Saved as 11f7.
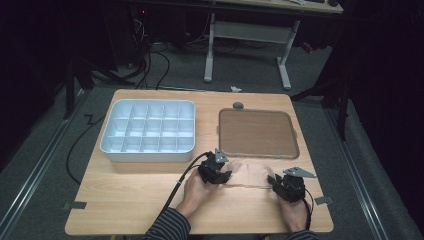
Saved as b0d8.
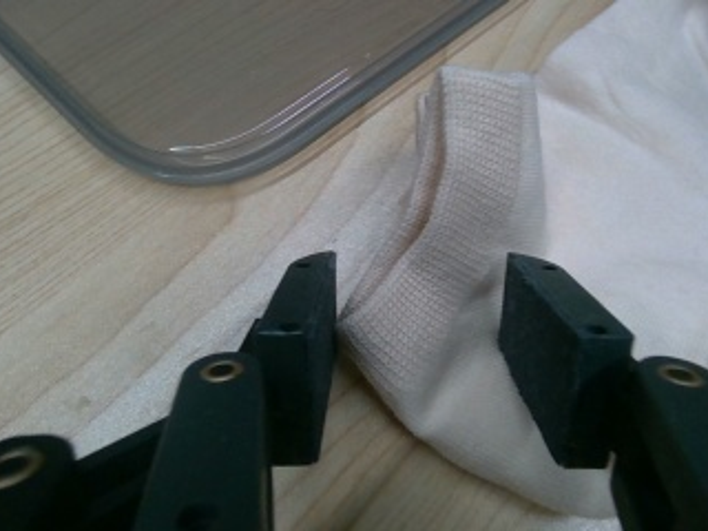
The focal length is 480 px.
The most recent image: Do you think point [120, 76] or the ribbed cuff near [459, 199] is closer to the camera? ribbed cuff near [459, 199]
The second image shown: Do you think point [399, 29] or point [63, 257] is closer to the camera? point [63, 257]
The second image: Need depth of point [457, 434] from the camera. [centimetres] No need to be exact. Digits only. 10
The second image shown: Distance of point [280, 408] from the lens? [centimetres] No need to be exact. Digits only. 7
